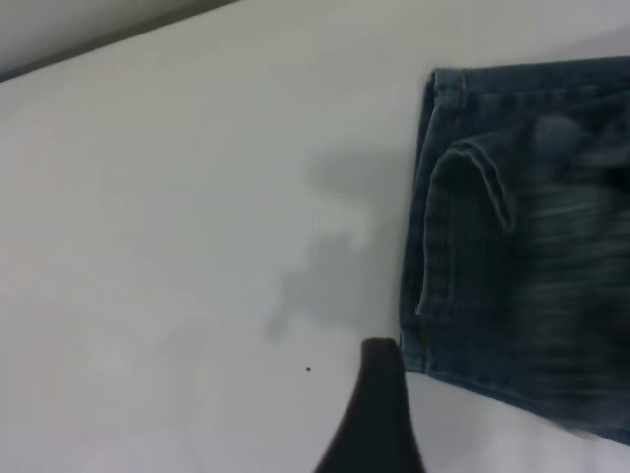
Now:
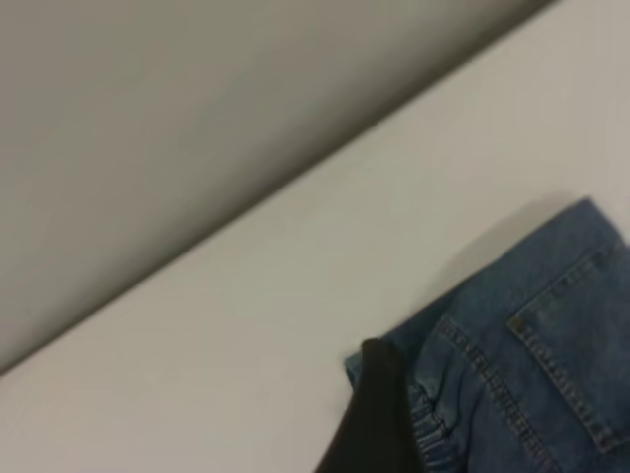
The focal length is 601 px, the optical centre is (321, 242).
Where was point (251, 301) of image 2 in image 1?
[462, 43]
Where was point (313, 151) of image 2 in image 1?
out of view
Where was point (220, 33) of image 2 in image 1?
out of view
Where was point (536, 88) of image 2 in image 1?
out of view
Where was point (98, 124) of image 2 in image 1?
out of view
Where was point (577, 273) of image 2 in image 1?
out of view
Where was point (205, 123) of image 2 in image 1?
out of view
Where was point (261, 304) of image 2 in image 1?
[477, 53]
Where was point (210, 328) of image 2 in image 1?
[390, 68]
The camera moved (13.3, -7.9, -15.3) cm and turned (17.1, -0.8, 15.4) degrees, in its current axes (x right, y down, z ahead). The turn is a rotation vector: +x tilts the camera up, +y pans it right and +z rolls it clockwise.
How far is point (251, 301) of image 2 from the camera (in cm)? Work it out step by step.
Same point in image 1: (462, 43)
Lens distortion: small
With the camera's turn undone = (462, 43) rotated by (-17.1, 0.8, -15.4) degrees = (431, 198)
Disparity in x = 431 - 251 = 180 px
Pixels from centre = 431 - 321 = 110 px
Depth = (focal length * move right - pixels from centre * move ahead) / disparity = (601 * 13.3 - 110 * (-15.3)) / 180 = (7993.3 - (-1683)) / 180 = 9676.3 / 180 = 53.8 cm
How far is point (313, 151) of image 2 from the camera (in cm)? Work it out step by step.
Same point in image 1: out of view, so can't triangulate
Depth by eye ~ 60.4 cm
